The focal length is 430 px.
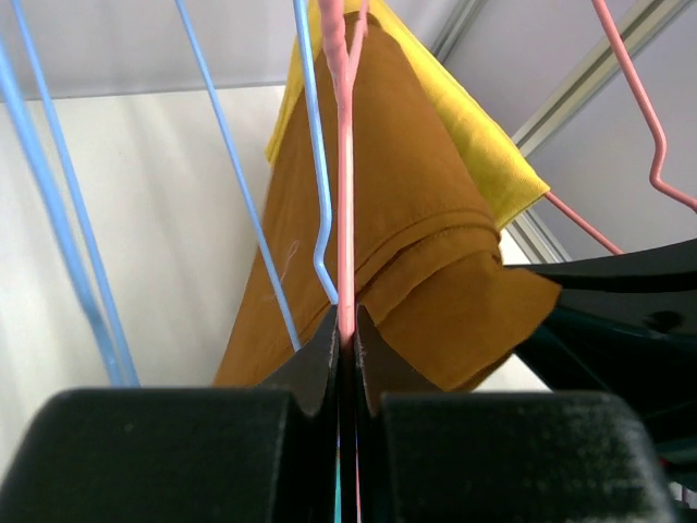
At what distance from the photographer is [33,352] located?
0.386 metres

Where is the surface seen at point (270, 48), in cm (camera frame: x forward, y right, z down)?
(63.3, -11.9, -31.6)

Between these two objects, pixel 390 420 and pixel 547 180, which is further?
pixel 547 180

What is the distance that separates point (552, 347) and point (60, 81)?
2.020 ft

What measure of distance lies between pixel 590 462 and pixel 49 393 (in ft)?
1.511

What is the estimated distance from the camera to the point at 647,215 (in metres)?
0.617

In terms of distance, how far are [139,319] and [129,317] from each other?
11 mm

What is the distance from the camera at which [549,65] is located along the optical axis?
26.86 inches

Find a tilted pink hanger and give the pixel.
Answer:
(344, 218)

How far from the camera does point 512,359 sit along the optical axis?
58.2 cm

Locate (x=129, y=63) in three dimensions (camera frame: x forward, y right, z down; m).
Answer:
(0.544, -0.285, -0.252)

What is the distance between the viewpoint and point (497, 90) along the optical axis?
77.4 cm

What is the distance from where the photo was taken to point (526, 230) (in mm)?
695

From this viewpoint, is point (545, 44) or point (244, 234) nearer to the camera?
point (244, 234)

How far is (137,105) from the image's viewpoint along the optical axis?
0.561 metres

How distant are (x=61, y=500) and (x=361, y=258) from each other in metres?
0.145

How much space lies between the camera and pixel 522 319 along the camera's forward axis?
0.145m

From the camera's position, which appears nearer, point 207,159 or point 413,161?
point 413,161
